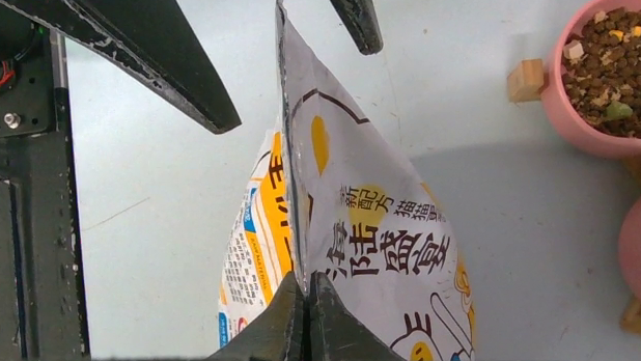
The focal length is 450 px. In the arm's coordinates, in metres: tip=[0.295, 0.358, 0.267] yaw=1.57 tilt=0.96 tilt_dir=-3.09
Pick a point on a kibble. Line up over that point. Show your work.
Kibble: at (631, 79)
Going straight down, the gripper lands at: (330, 269)
Offset right in the image ~ 0.234 m
Offset up in the image ~ 0.148 m
Image right, in the arm's axes = (cos(yaw), sin(yaw)) = (cos(1.57), sin(1.57)) = (0.001, 1.000)
Image up, in the arm's axes = (-sin(yaw), cos(yaw)) = (-1.000, 0.001)
Move = offset right * image right + offset up * image up = 0.234 * (0.001, 1.000) + 0.148 * (-1.000, 0.001) = (-0.148, 0.234) m
Goal = tip + move = (0.295, 0.358) + (-0.148, 0.234) = (0.147, 0.592) m
Length of the move = sqrt((-0.148)**2 + 0.234**2) = 0.277 m
Lined up before moving (within 0.02 m)? 0.277 >= 0.02, so no
